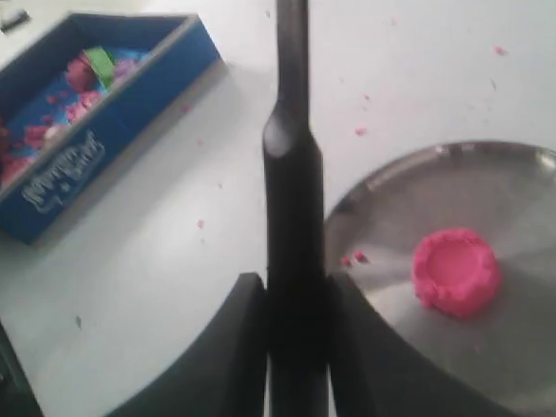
What depth does the camera see the surface at x=112, y=45 at?
A: 568.9 cm
B: 173.1 cm
C: 313.8 cm
D: 95.5 cm
D
What depth does the camera see the surface at x=65, y=262 at?
A: 59.7 cm
B: 207.3 cm
C: 111.3 cm
D: 386.3 cm
A
What depth does the camera see the blue box located at x=124, y=112 at?
A: 34.4 cm
B: 8.4 cm
C: 69.8 cm
D: 17.0 cm
C
What depth does the camera see the surface at x=480, y=11 at?
A: 62.7 cm
B: 118.3 cm
C: 17.6 cm
D: 33.2 cm
A
What depth does the camera see the surface at x=59, y=397 at?
A: 46.9 cm
B: 68.8 cm
C: 101.0 cm
D: 148.4 cm
A
What depth does the camera see the surface at x=386, y=112 at?
A: 56.4 cm
B: 15.6 cm
C: 29.7 cm
D: 8.2 cm
A
The surface at x=76, y=38 closer than the surface at x=399, y=360?
A: No
B: Yes
A
How distant is the surface at x=59, y=397 from the blue box located at x=124, y=112?
A: 69.1 cm
B: 208.2 cm
C: 120.0 cm
D: 39.8 cm
D
